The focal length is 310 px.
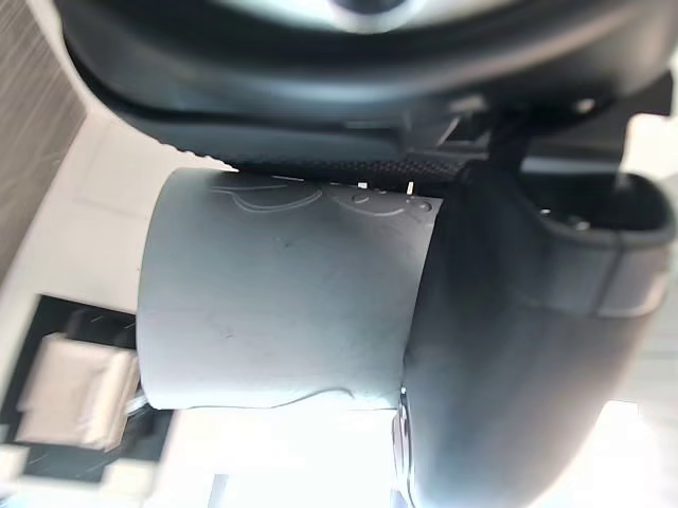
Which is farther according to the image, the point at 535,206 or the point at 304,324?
the point at 304,324

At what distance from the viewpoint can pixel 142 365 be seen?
0.246ft

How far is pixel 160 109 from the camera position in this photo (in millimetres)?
55

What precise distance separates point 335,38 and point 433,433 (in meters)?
0.071

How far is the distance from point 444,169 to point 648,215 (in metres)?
0.036

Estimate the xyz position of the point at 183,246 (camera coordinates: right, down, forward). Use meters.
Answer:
(-0.041, -0.005, 0.076)

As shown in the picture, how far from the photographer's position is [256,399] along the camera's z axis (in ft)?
0.252

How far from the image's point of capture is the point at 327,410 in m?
0.078

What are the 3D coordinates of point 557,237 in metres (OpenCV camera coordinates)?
(0.027, -0.004, 0.042)

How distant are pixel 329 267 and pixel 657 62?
64 millimetres

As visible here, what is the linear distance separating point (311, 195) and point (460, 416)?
61mm

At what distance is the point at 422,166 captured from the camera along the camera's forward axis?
69 millimetres

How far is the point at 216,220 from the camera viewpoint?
0.257 feet

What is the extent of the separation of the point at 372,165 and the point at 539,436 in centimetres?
6.3

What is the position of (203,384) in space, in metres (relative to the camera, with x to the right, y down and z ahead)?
(-0.036, 0.028, 0.076)

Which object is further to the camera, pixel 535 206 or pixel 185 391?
pixel 185 391

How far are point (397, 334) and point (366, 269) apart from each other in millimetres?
17

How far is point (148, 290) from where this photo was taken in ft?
0.243

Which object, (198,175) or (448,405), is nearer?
(448,405)

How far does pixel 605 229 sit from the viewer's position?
0.045 m

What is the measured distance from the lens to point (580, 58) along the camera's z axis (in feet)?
0.135
